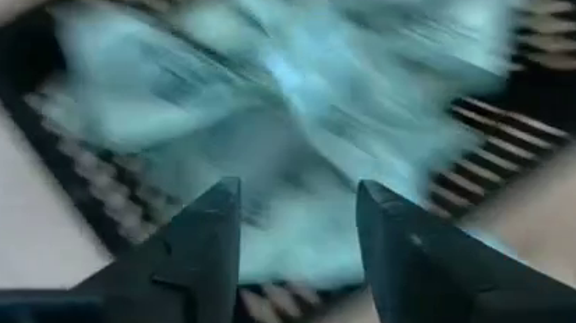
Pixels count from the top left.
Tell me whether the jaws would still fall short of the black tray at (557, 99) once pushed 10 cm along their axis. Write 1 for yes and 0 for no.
0
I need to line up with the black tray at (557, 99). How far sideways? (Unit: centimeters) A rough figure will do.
Right: 9 cm.
